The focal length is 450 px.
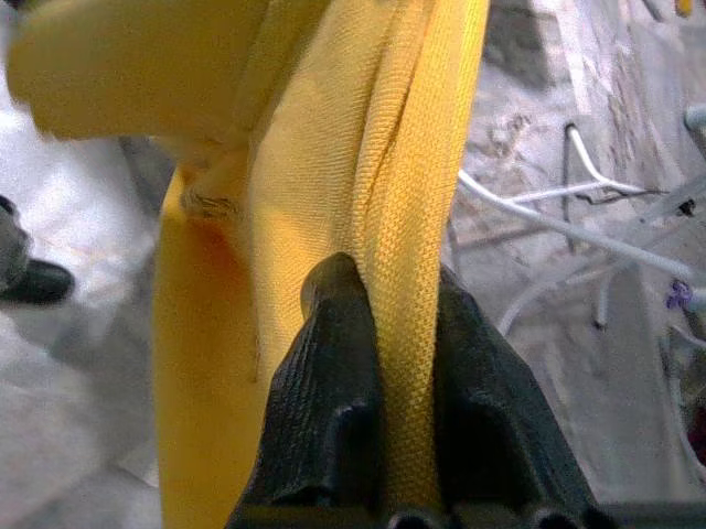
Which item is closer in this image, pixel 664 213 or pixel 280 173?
pixel 280 173

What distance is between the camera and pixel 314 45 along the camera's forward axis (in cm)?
10.8

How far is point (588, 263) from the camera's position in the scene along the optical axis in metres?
0.856

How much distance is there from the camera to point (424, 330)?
0.208ft

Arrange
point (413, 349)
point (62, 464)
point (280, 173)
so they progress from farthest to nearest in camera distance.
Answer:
point (62, 464)
point (280, 173)
point (413, 349)

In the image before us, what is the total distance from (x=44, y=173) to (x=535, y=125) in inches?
44.21

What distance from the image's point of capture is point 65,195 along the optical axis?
2.390 feet

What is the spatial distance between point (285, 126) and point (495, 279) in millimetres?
1056

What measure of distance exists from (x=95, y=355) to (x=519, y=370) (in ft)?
2.627

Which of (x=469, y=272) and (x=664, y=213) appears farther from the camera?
(x=469, y=272)

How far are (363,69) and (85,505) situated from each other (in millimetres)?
850

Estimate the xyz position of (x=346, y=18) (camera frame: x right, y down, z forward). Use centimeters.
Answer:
(-0.1, -5.1, 9.5)

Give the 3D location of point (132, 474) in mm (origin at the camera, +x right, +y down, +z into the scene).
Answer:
(-356, 352, 727)

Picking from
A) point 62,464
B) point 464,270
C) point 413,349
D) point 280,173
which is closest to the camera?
point 413,349

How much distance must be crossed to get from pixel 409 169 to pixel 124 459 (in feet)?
2.709

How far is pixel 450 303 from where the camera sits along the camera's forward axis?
69 millimetres

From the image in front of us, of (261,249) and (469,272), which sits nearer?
(261,249)

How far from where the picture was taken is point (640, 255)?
0.717 meters

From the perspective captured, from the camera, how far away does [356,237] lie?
77mm

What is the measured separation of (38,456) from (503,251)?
101.5cm

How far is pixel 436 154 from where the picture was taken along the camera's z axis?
0.071 metres

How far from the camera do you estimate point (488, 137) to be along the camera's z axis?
1122 mm

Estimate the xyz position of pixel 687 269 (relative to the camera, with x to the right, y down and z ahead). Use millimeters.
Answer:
(505, 16, 668)
